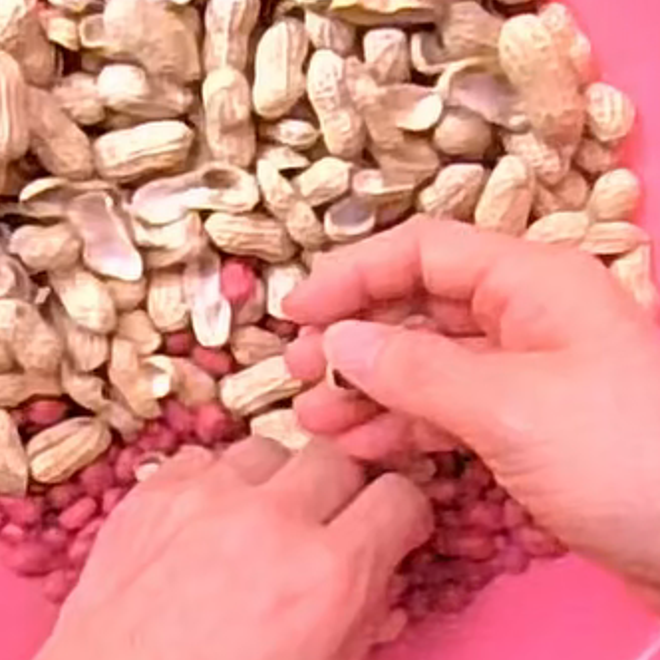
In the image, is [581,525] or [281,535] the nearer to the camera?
[581,525]

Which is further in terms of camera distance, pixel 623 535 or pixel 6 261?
pixel 6 261

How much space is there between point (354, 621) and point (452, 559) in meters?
0.07

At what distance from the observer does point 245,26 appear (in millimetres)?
316

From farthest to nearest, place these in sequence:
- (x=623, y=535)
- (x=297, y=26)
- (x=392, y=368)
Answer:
(x=297, y=26)
(x=392, y=368)
(x=623, y=535)

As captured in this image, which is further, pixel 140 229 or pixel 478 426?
pixel 140 229

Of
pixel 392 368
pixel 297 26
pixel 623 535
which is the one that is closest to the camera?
pixel 623 535

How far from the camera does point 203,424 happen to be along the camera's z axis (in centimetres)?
35.3

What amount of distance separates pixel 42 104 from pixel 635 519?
17.7 cm

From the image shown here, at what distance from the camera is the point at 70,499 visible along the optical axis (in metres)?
0.35

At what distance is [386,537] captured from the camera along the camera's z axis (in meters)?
0.30

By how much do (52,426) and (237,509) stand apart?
0.08 metres

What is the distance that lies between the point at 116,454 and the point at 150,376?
2.9cm

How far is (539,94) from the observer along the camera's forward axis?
31.2 centimetres

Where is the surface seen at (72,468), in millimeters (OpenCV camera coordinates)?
(-74, 40, 349)

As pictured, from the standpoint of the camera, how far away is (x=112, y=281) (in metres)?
0.34

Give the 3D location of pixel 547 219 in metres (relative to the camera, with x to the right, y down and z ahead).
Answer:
(0.059, -0.030, 0.334)

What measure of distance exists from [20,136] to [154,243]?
4.7cm

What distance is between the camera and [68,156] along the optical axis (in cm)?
31.5

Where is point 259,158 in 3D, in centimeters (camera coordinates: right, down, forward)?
(-1.9, -4.6, 32.6)

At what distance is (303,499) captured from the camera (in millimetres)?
303

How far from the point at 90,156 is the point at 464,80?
0.10 m

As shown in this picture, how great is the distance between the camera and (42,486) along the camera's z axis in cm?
34.8
